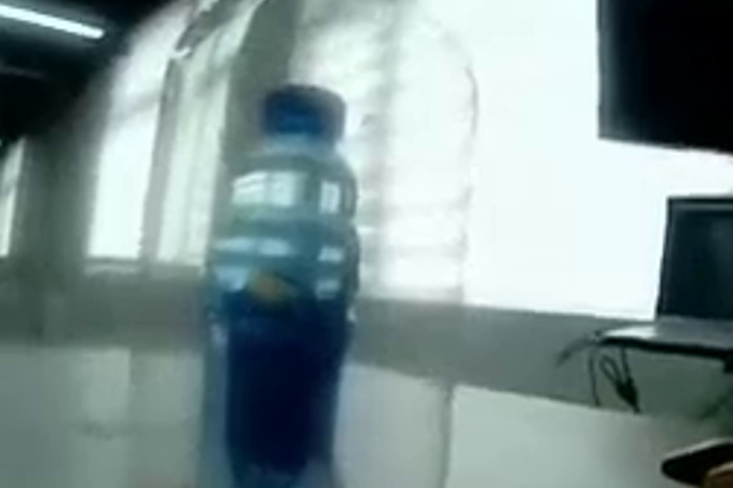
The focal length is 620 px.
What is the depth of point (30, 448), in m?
0.420
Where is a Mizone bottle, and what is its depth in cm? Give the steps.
Pixel: (278, 322)
Edges: (206, 320), (352, 325)
Span in the image = sqrt((352 - 206)**2 + (325 - 320)**2) = 146 px
Physical span ~ 6.4 cm
Distance from the camera = focal length * physical span / span in the image = 620 * 6.4 / 146 = 27.2 cm
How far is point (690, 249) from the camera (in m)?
1.005
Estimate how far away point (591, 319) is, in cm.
145.0
